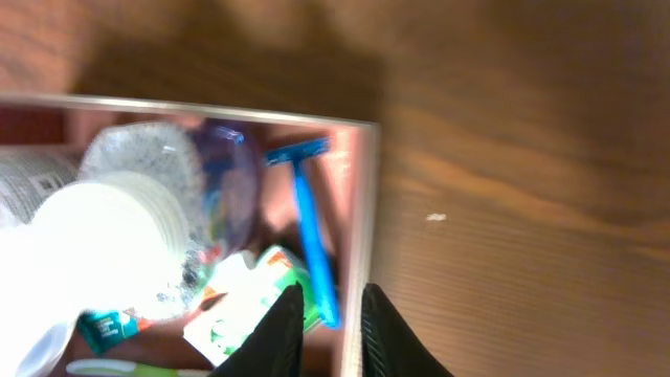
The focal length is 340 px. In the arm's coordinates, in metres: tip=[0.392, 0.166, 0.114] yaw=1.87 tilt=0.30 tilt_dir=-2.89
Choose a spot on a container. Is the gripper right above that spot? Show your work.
Container: pixel (340, 171)
Where the gripper would land: (329, 214)
Error right in the picture ~ 0.007 m
Error up in the picture ~ 0.028 m
Picture right, in the arm's axes = (cos(yaw), sin(yaw)) = (cos(1.87), sin(1.87)) = (-0.295, 0.956)
Picture up, in the arm's axes = (-sin(yaw), cos(yaw)) = (-0.956, -0.295)
Move = error right * picture right + error up * picture up = 0.007 * (-0.295, 0.956) + 0.028 * (-0.956, -0.295) = (-0.029, -0.002) m
Target = tip + move = (0.392, 0.166) + (-0.029, -0.002) = (0.363, 0.164) m
Distance to move = sqrt((-0.029)**2 + (-0.002)**2) = 0.029 m
Lined up (within 0.02 m)? 0.029 >= 0.02, so no
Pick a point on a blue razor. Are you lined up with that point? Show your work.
Blue razor: pixel (296, 152)
Where the gripper would land: (329, 214)
Error right in the picture ~ -0.021 m
Error up in the picture ~ 0.040 m
Picture right, in the arm's axes = (cos(yaw), sin(yaw)) = (cos(1.87), sin(1.87)) = (-0.295, 0.956)
Picture up, in the arm's axes = (-sin(yaw), cos(yaw)) = (-0.956, -0.295)
Move = error right * picture right + error up * picture up = -0.021 * (-0.295, 0.956) + 0.040 * (-0.956, -0.295) = (-0.032, -0.032) m
Target = tip + move = (0.392, 0.166) + (-0.032, -0.032) = (0.360, 0.134) m
Distance to move = sqrt((-0.032)**2 + (-0.032)**2) = 0.045 m
Lined up (within 0.02 m)? 0.045 >= 0.02, so no
